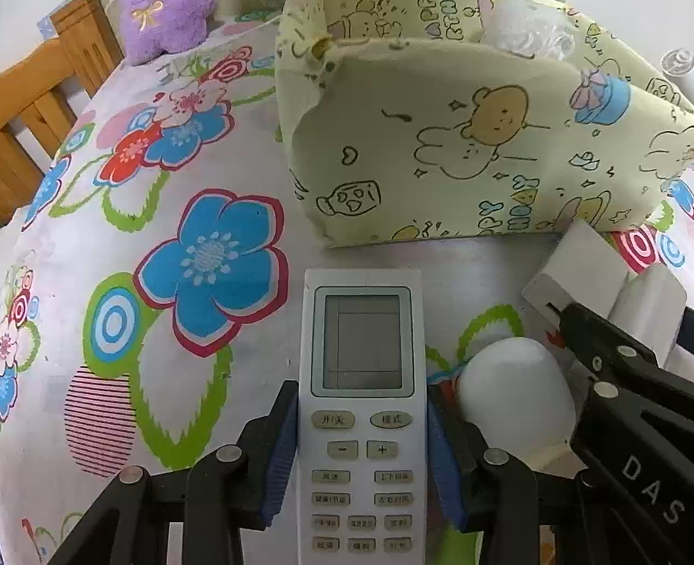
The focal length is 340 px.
Which is further into the scene, pixel (263, 438) or pixel (609, 318)? Pixel (609, 318)
how far is it pixel (263, 438) to pixel (609, 318)
Roughly is fine. ~14 cm
Along the viewing direction, how far away is pixel (548, 155)? Roughly is fine. ~10 cm
Please tell me the depth of pixel (390, 463) as seen from the camera. Roughly is fine. ~10 cm
What is the Euclidean distance between pixel (390, 463) and pixel (548, 110)? Roughly is fine. ~12 cm
Is it more than 20 cm from the camera to pixel (125, 419)? No
Check: pixel (548, 110) nearer than 5 cm to camera? No
